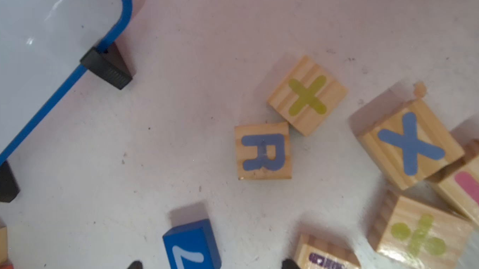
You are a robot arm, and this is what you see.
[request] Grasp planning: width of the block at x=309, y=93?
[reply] Probably around 29 millimetres.
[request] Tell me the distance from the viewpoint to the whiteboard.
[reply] I'd say 126 millimetres.
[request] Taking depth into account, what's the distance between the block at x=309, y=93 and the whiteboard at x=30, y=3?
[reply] approx 155 millimetres
